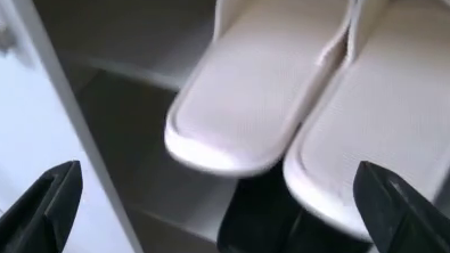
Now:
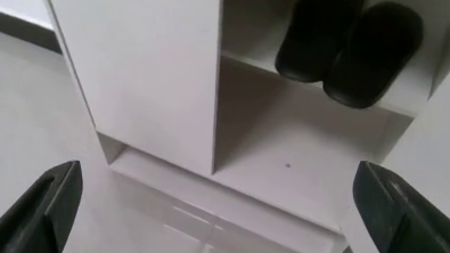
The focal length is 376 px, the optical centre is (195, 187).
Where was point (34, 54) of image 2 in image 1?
hidden
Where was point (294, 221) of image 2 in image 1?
out of view
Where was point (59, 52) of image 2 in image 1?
hidden
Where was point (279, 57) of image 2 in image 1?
[221, 232]
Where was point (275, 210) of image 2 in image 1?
out of view
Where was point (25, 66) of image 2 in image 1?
out of view
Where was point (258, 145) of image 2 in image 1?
out of view
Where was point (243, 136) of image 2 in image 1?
out of view
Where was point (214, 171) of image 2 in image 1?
out of view
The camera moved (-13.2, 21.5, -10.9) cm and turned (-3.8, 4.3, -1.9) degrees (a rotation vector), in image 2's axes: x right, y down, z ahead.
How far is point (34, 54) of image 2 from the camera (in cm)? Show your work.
Same point in image 1: hidden, so can't triangulate
Estimated depth ≈ 117.4 cm
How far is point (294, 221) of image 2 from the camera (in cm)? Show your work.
Same point in image 1: out of view, so can't triangulate
Estimated depth ≈ 84.6 cm
